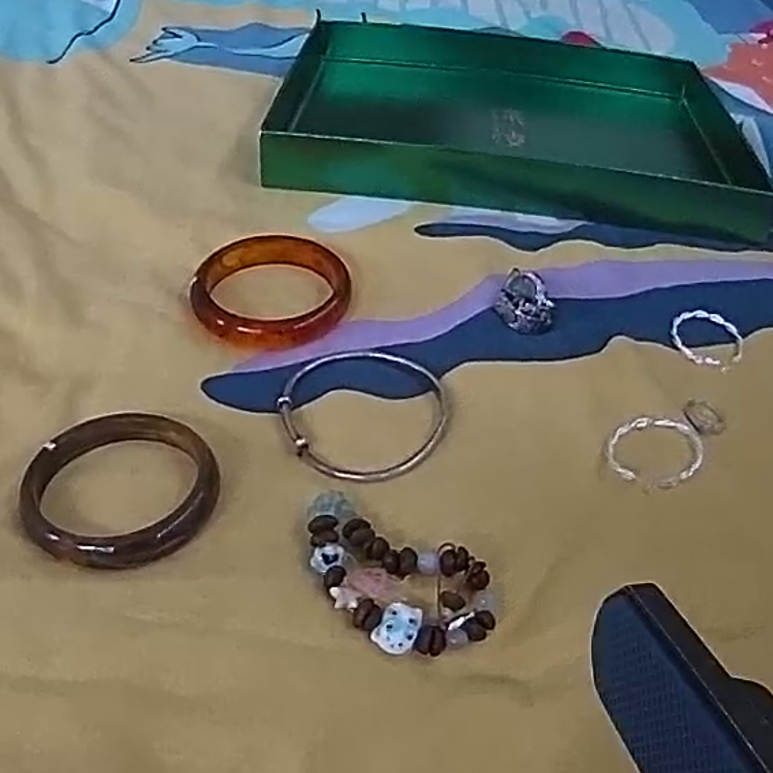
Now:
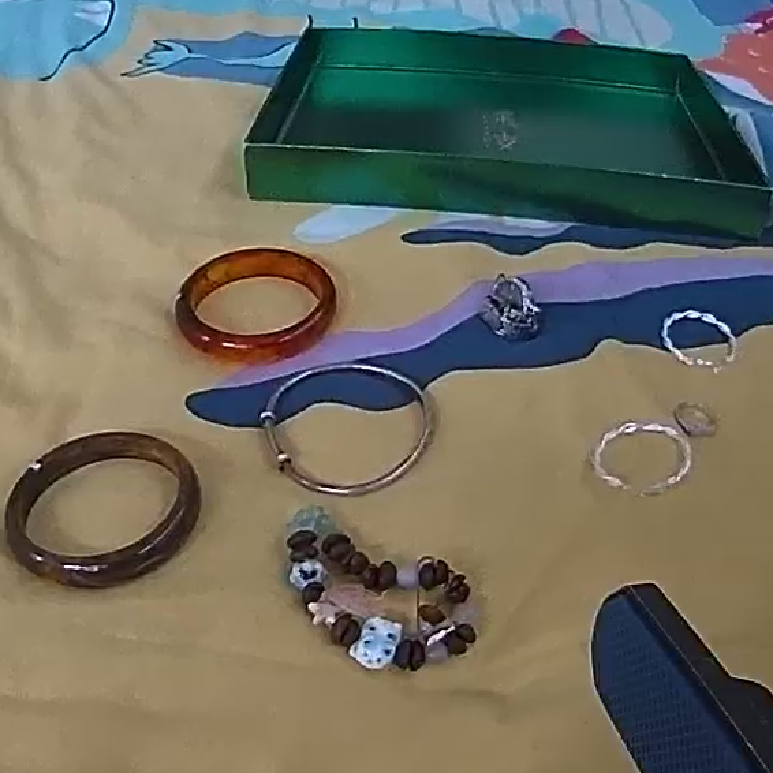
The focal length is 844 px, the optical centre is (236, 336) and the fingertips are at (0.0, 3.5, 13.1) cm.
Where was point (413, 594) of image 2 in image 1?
[434, 580]
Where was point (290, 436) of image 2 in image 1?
[307, 422]
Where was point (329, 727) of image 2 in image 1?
[352, 711]
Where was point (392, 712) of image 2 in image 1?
[414, 696]
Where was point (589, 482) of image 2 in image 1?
[603, 474]
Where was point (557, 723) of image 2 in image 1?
[579, 708]
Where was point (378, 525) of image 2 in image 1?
[398, 511]
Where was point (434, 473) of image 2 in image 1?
[452, 461]
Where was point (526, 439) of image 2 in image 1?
[541, 430]
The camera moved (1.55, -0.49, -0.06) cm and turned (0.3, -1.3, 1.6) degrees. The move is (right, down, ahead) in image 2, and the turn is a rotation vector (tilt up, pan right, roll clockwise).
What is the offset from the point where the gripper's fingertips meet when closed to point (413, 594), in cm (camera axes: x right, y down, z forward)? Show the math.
Same point in image 1: (434, 580)
Lens distortion: small
With the camera's turn undone = (434, 580) rotated by (-0.3, 1.3, -1.6) degrees = (461, 580)
Parallax in x = 461 − 413 = 48 px
Pixels from centre = 461 − 236 = 225 px
Depth = (focal length × move right − pixels from centre × move ahead) ÷ parallax = (844 × 1.55 − 225 × (-0.06)) ÷ 48 = (1308.2 − (-13.5)) ÷ 48 = 1321.7 ÷ 48 = 27.5 cm
Right of the camera ≈ 6.1 cm
Down from the camera ≈ 8.8 cm
Offset = (right, down, depth) − fingertips = (6.1, 8.8, 27.5) − (0.0, 3.5, 13.1) = (6.1, 5.3, 14.4) cm
Would closing now pinch that exact spot? no
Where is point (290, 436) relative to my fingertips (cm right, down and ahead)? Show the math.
Same point in image 1: (307, 422)
Lens distortion: small
With the camera's turn undone = (307, 422) rotated by (-0.3, 1.3, -1.6) degrees = (329, 424)
Parallax in x = 329 − 290 = 39 px
Pixels from centre = 329 − 236 = 93 px
Depth = (focal length × move right − pixels from centre × move ahead) ÷ parallax = (844 × 1.55 − 93 × (-0.06)) ÷ 39 = (1308.2 − (-5.58)) ÷ 39 = 1313.78 ÷ 39 = 33.7 cm
Right of the camera = (x − centre x) × depth ÷ focal length = (290 − 236) × 33.7 ÷ 844 = 2.2 cm
Down from the camera = (y − centre y) × depth ÷ focal length = (436 − 336) × 33.7 ÷ 844 = 4.0 cm
Offset = (right, down, depth) − fingertips = (2.2, 4.0, 33.7) − (0.0, 3.5, 13.1) = (2.2, 0.5, 20.6) cm
Would closing now pinch that exact spot? no
